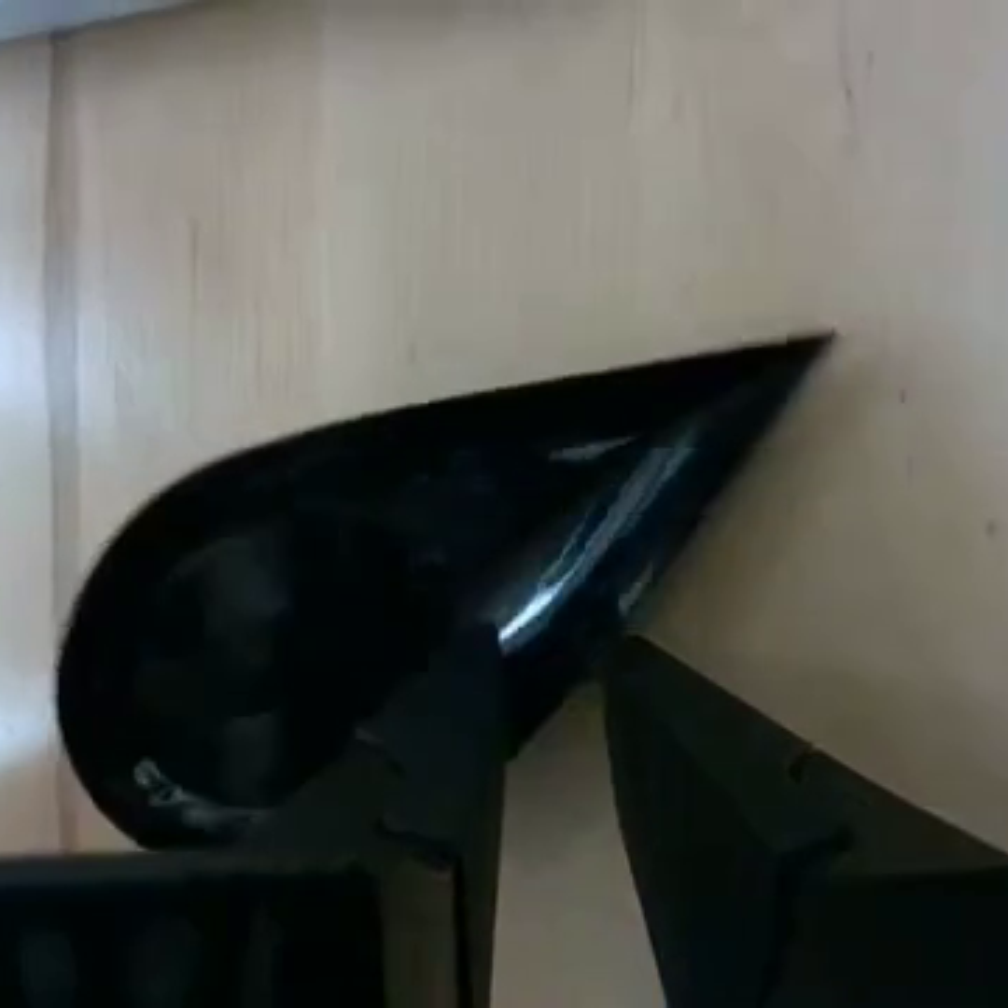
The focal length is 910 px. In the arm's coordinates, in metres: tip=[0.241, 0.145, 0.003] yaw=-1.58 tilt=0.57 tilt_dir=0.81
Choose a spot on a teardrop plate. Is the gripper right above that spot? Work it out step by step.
Teardrop plate: at (393, 600)
Spot straight below the gripper: (564, 668)
Error right in the picture: about -0.013 m
Error up in the picture: about 0.009 m
Picture right, in the arm's axes = (cos(yaw), sin(yaw)) = (cos(-1.58), sin(-1.58)) = (-0.009, -1.000)
Picture up, in the arm's axes = (-sin(yaw), cos(yaw)) = (1.000, -0.009)
Move = error right * picture right + error up * picture up = -0.013 * (-0.009, -1.000) + 0.009 * (1.000, -0.009) = (0.009, 0.013) m
Goal = tip + move = (0.241, 0.145) + (0.009, 0.013) = (0.250, 0.158) m
Distance to move = sqrt(0.009^2 + 0.013^2) = 0.016 m
Lined up (within 0.02 m)? 0.016 < 0.02, so yes
